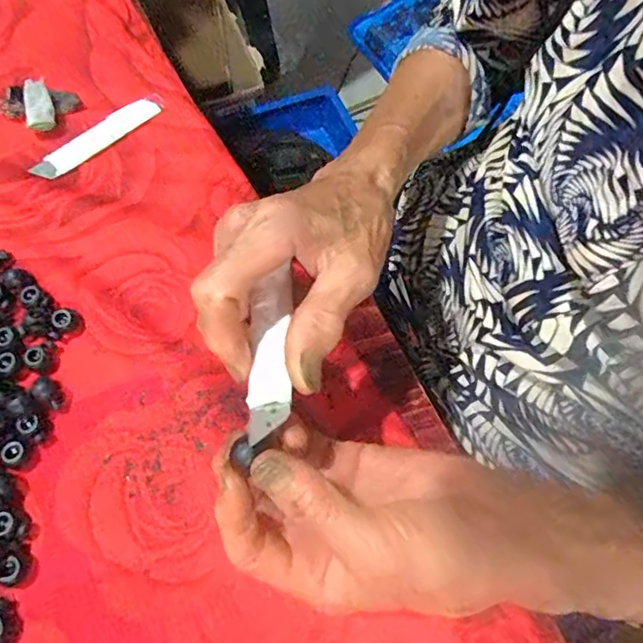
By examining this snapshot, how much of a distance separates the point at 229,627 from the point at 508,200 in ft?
0.92

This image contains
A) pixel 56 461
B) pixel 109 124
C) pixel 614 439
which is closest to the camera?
pixel 56 461

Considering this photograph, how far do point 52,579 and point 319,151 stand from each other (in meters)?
0.59

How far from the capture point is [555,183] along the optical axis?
29.0 cm

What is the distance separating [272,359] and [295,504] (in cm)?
5.9

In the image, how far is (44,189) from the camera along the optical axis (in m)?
0.34

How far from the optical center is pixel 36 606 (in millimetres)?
263

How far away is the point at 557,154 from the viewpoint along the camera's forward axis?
286 mm

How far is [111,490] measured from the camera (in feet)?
0.94

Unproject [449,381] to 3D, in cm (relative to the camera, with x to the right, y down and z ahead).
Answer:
(8.8, 4.0, 39.9)

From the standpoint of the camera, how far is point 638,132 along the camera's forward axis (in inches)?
9.35

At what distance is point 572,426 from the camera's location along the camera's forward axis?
0.33 metres

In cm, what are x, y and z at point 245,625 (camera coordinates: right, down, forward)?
(-3.9, 14.6, 27.1)

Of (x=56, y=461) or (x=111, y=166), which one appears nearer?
(x=56, y=461)

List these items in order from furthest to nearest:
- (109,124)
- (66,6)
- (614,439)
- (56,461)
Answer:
(66,6), (109,124), (614,439), (56,461)

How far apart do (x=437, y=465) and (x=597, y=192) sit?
148mm

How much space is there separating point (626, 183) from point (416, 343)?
0.20 meters

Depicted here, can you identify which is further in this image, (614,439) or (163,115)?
(163,115)

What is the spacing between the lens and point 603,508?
0.26m

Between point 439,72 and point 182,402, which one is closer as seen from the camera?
point 182,402

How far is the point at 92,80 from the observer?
14.83 inches

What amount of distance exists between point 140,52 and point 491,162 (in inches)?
11.06

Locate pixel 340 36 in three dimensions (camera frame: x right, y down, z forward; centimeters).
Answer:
(5.5, -93.3, 168.6)
